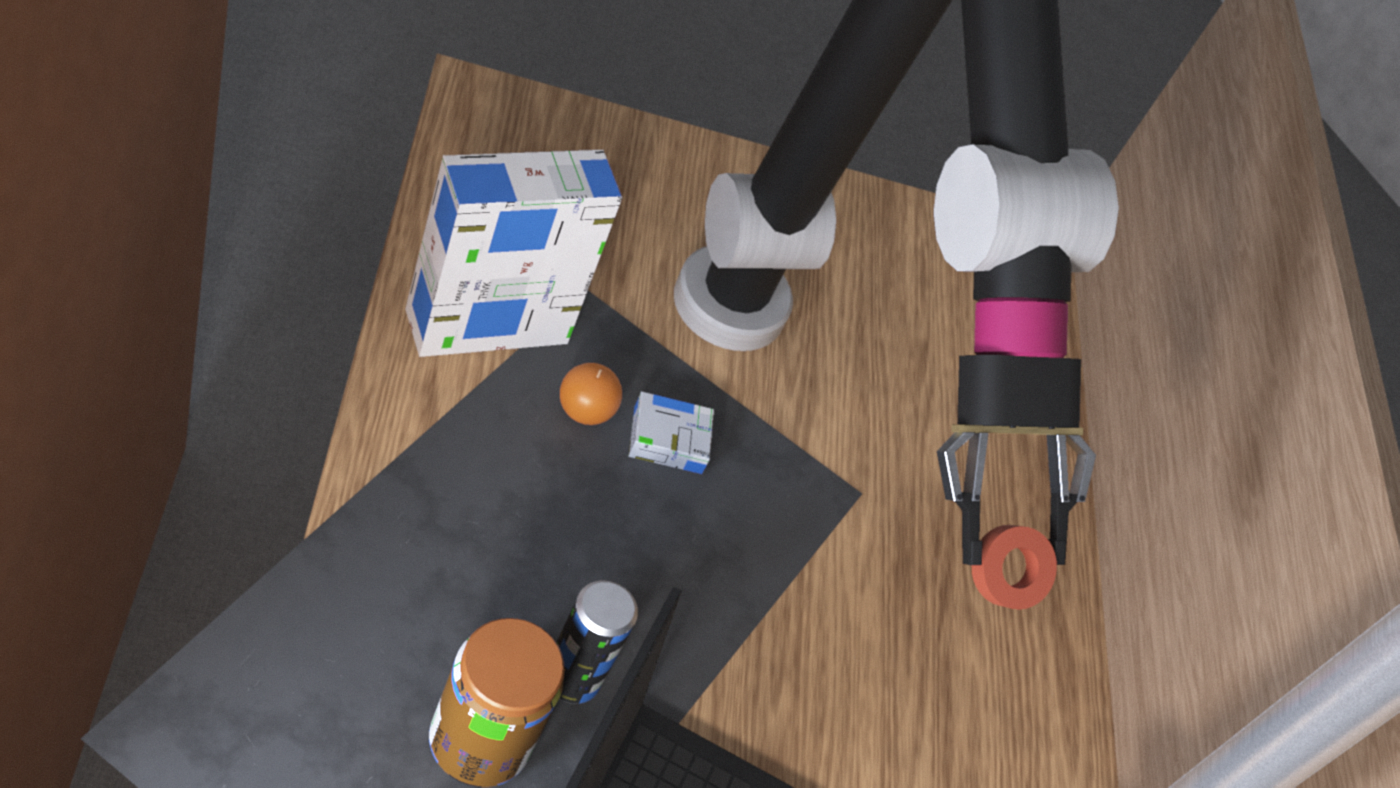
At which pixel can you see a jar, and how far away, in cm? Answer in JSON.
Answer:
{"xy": [496, 702], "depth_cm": 129.8}

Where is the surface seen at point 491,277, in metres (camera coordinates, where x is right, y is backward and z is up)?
(-0.199, -1.589, 0.111)

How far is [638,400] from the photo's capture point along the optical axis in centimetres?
168.4

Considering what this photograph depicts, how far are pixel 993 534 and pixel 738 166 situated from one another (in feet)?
2.609

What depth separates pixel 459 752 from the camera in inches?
53.79

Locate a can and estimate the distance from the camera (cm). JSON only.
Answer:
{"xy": [594, 638], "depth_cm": 138.6}

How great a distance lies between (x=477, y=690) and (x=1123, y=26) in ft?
10.462

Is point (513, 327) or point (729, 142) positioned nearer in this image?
point (513, 327)

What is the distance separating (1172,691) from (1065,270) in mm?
486

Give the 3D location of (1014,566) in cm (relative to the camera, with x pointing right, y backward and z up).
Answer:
(32.5, -172.3, -17.8)

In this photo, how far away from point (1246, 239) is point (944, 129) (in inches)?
79.88

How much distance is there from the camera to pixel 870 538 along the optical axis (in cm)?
169.0

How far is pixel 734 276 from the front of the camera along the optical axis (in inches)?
68.37

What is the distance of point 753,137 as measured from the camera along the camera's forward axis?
134.14 inches

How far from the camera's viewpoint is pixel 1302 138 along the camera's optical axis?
155.9 cm

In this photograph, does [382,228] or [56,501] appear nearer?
[56,501]

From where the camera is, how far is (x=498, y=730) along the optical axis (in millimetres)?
1320

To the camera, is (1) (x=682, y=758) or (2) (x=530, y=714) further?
(1) (x=682, y=758)

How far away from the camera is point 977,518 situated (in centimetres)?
127.3
